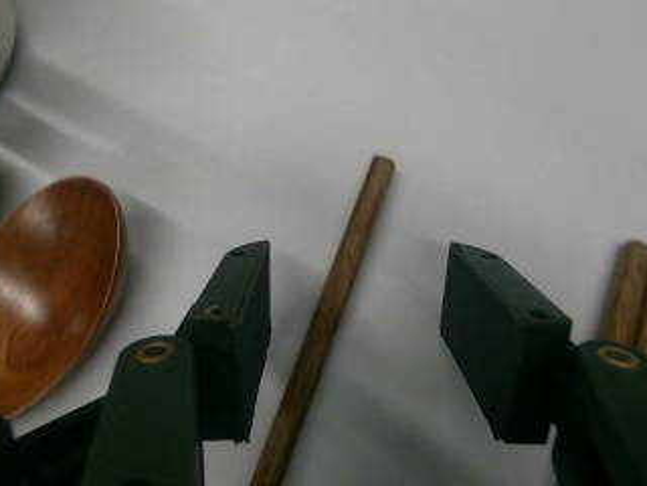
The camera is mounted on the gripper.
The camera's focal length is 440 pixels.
The distance between the lens and the surface at (9, 150) is 5 inches.
The surface at (542, 59) lies at roughly 6 inches from the camera.
The camera depth at the surface at (342, 215) is 5 inches.
From the camera, the surface at (536, 199) is more distant than the surface at (561, 343) by 2 inches.
distance from the surface at (219, 193) to the surface at (561, 343) is roughly 4 inches
The surface at (219, 193) is at a depth of 5 inches.
From the lens, the surface at (419, 173) is about 5 inches away.
